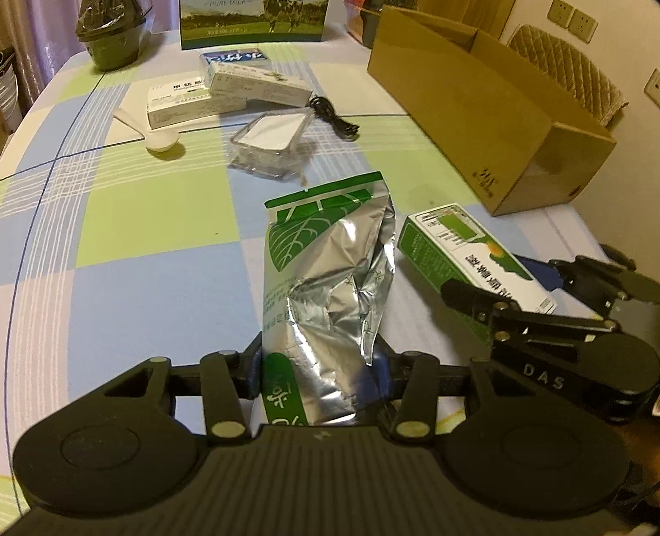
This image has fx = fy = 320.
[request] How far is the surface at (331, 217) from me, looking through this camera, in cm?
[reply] 14.9
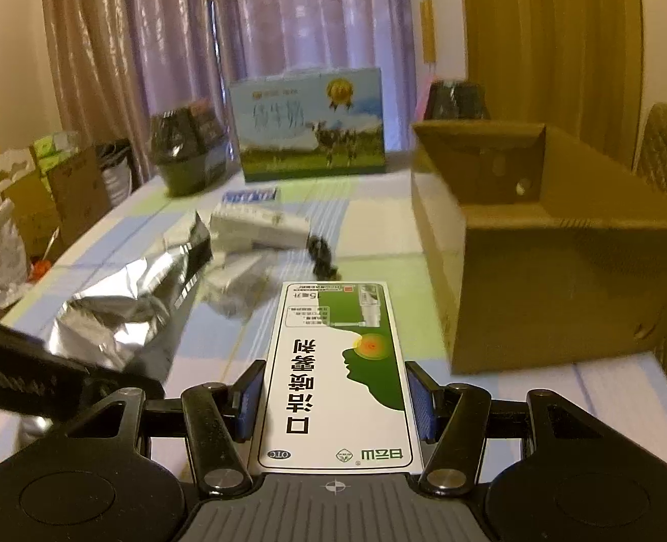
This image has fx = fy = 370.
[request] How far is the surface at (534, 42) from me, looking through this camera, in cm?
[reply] 64.8
